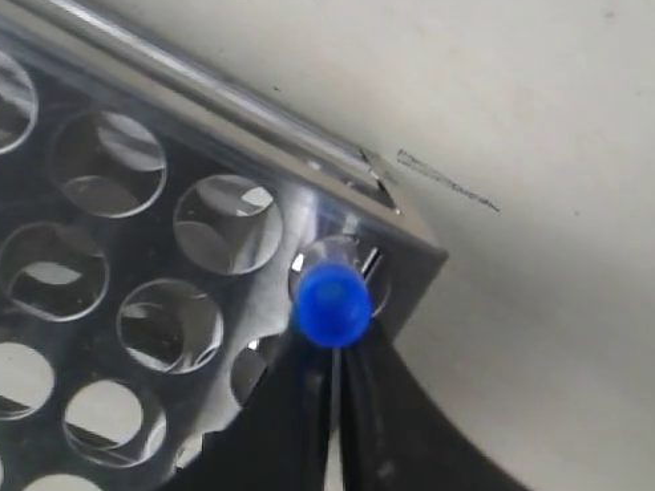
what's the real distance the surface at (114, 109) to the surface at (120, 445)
3.0 inches
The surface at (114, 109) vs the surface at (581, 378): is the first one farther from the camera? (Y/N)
N
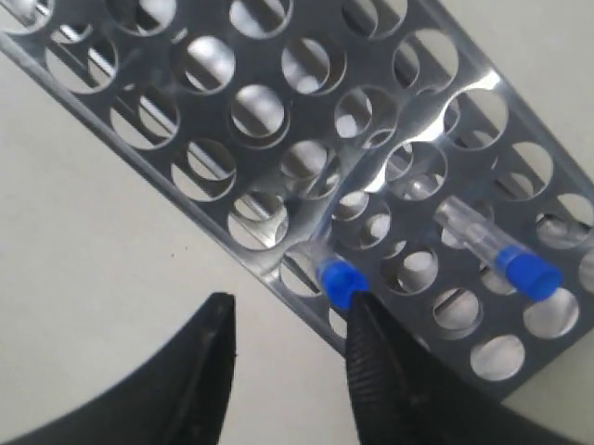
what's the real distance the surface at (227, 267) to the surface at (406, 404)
7.5 inches
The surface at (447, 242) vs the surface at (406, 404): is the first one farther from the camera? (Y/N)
Y
